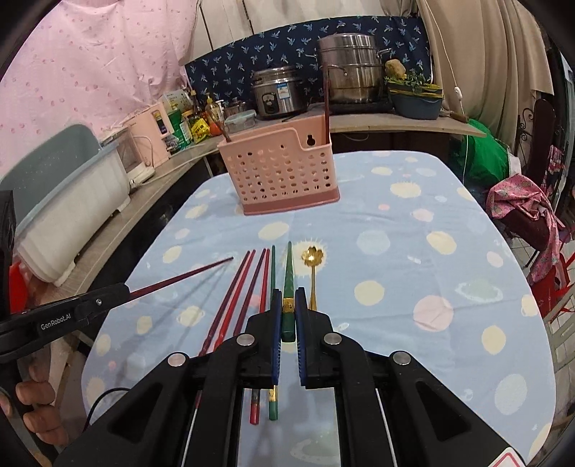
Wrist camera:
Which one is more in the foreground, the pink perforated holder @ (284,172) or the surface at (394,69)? pink perforated holder @ (284,172)
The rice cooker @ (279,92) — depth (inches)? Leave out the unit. 33.2
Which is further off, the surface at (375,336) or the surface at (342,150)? surface at (342,150)
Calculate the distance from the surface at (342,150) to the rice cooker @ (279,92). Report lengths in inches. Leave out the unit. 16.1
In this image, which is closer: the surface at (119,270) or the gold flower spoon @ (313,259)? gold flower spoon @ (313,259)
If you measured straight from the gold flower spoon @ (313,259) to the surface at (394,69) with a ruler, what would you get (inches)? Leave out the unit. 39.4
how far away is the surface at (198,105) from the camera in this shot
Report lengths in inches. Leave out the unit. 40.9
